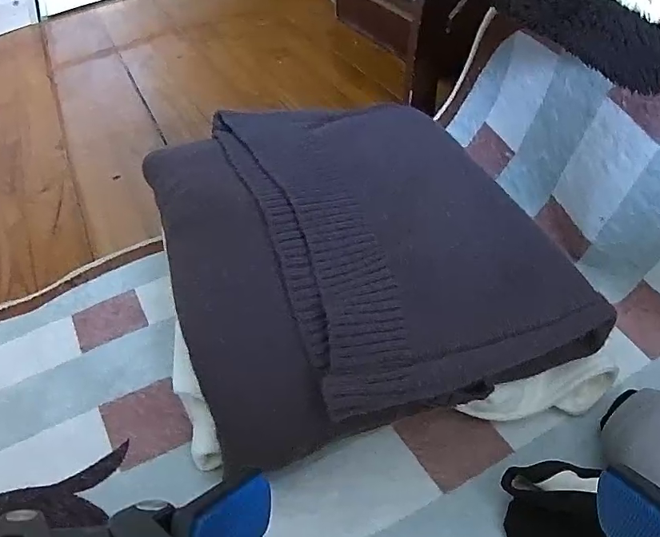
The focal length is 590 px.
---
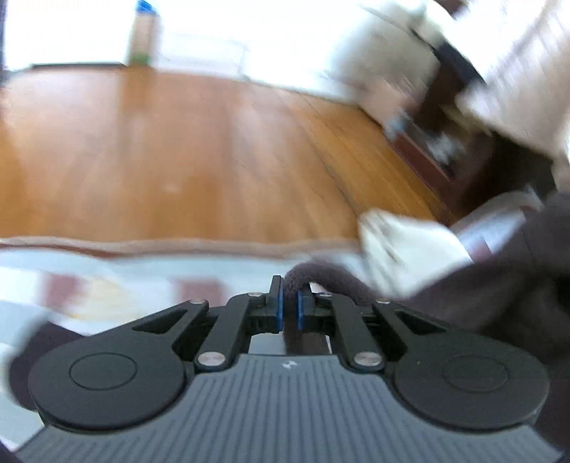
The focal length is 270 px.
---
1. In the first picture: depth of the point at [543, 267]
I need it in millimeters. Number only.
410
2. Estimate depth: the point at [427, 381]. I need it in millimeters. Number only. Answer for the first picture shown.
385
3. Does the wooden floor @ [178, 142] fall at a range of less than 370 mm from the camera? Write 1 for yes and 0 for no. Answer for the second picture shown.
0
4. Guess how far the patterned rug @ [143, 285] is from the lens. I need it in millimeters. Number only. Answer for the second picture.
309
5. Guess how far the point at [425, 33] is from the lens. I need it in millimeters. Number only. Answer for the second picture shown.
1124
